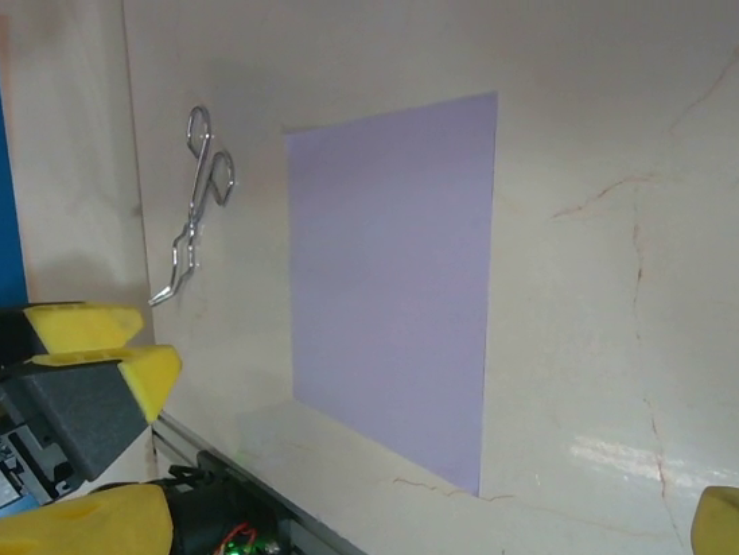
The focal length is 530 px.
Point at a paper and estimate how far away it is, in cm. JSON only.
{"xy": [389, 189], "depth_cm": 29.7}
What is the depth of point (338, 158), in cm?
33.1
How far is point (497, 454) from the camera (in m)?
0.258
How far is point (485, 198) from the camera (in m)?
0.245
